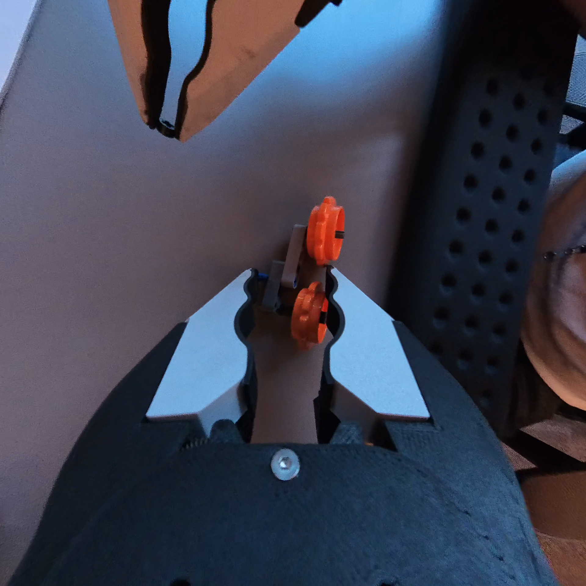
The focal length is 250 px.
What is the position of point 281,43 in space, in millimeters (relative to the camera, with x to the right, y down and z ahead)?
(-4, -83, 82)

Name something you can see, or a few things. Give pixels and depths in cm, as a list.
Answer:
- black perforated mat (491, 222): 16.3 cm

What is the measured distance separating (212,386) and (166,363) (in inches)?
0.74

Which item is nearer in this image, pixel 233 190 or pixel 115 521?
pixel 115 521

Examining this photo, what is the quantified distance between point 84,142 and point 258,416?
190 millimetres

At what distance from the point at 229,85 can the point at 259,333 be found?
4.78 inches

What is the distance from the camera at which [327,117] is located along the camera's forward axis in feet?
0.536

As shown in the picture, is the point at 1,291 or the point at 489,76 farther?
the point at 489,76

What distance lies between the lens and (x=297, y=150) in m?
0.160

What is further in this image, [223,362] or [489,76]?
[489,76]

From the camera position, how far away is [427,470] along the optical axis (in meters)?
0.052

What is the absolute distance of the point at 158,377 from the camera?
7.3 cm

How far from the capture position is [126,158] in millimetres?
142

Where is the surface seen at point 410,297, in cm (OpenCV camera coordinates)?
(7.5, 0.3, 15.6)

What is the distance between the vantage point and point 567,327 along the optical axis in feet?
0.845

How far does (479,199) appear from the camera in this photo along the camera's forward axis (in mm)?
159

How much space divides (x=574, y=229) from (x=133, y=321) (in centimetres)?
39.6

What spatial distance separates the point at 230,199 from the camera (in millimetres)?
153
